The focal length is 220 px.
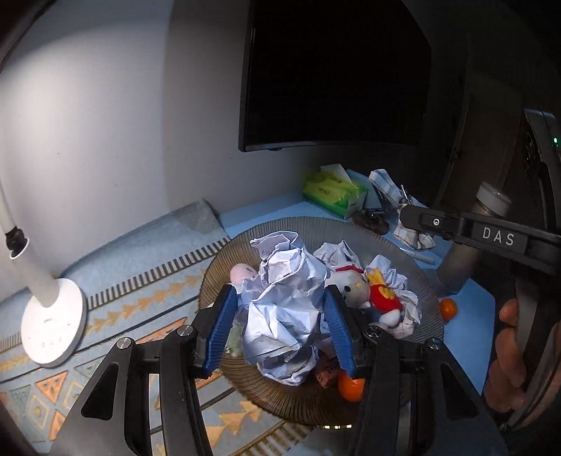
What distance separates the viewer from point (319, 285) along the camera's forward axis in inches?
4.68

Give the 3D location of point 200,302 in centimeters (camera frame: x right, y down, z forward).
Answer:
(-6.7, 5.9, 17.4)

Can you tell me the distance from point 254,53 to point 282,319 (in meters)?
0.29

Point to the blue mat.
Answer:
(471, 327)

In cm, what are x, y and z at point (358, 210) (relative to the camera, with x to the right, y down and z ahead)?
(19.3, -5.6, 48.8)

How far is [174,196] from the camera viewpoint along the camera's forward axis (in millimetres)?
345

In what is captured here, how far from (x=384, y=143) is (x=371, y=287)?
19.65 inches

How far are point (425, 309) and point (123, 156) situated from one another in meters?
0.46

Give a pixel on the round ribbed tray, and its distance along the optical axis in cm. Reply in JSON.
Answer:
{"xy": [224, 260], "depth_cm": 23.0}

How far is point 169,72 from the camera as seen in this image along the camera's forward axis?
223 millimetres

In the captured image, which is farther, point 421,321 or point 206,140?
point 206,140

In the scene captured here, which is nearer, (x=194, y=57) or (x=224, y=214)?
(x=194, y=57)

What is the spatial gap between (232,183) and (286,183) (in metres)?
0.15

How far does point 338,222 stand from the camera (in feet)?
1.06

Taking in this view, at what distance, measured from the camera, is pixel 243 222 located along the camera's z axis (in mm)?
417

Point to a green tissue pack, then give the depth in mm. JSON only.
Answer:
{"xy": [333, 191], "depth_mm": 470}

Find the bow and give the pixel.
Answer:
(403, 207)

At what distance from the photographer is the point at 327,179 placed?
499 millimetres

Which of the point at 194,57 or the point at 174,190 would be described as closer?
the point at 194,57

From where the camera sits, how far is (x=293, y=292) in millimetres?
120

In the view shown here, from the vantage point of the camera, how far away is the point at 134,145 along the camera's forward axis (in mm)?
252
